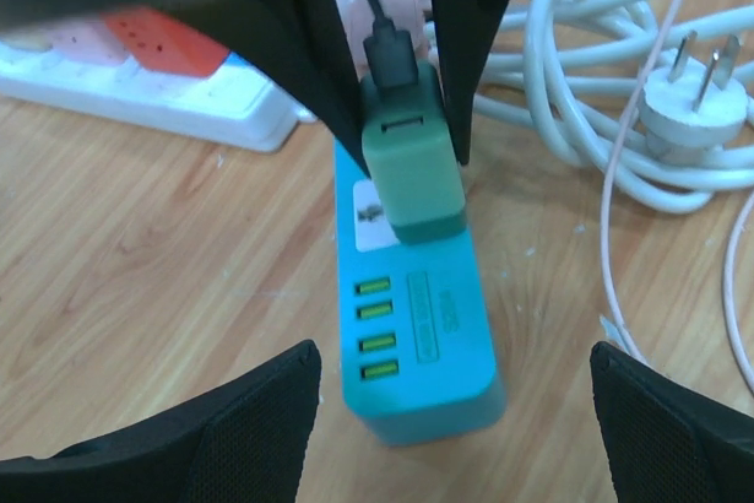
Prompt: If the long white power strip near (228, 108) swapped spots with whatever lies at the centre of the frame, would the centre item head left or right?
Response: Left

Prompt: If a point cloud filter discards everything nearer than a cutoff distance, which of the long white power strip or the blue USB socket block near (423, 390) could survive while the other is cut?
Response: The long white power strip

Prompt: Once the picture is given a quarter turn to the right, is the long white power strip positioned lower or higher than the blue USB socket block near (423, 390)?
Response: Higher

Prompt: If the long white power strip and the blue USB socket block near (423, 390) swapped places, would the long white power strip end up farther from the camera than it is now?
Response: No

